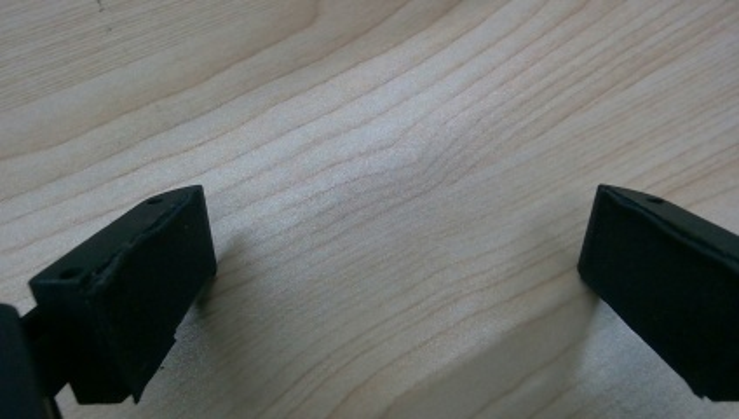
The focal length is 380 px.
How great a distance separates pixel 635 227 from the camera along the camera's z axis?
0.071 meters

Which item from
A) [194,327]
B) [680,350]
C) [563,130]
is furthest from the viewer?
[563,130]

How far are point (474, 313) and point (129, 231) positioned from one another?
0.242 feet

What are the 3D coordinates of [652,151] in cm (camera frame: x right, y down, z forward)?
(8.2, -1.7, 10.8)

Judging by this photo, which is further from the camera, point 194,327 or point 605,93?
point 605,93

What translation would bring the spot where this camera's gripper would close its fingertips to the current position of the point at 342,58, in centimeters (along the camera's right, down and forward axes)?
(-1.9, -5.4, 0.7)

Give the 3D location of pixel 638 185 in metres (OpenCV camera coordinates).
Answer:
(0.075, -0.006, 0.104)

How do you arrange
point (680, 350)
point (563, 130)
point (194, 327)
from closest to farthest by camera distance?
point (680, 350), point (194, 327), point (563, 130)

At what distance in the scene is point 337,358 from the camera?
0.086 metres

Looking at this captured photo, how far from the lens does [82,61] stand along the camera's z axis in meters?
0.117

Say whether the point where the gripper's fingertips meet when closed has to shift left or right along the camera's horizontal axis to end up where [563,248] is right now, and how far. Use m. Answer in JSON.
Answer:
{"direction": "right", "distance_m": 0.040}

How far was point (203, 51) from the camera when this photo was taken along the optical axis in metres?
0.120

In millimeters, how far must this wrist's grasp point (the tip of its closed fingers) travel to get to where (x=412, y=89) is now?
43

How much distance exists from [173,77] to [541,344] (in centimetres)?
12.7

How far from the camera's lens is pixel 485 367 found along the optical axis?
8.6cm

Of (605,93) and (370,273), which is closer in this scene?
(370,273)

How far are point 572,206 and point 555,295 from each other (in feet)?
0.083

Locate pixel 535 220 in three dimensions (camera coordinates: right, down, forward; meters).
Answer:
(0.044, 0.003, 0.099)

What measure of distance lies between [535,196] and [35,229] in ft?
0.431

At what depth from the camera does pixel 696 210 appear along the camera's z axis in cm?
10.1

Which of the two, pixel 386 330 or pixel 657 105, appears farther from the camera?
pixel 657 105

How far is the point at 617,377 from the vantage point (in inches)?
3.35

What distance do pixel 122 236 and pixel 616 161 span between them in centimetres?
12.1

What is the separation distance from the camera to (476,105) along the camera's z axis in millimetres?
113

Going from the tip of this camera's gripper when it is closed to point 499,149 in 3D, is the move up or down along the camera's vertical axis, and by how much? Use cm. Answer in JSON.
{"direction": "up", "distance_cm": 2.4}

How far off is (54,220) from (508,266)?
0.384 ft

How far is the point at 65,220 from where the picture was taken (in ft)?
0.318
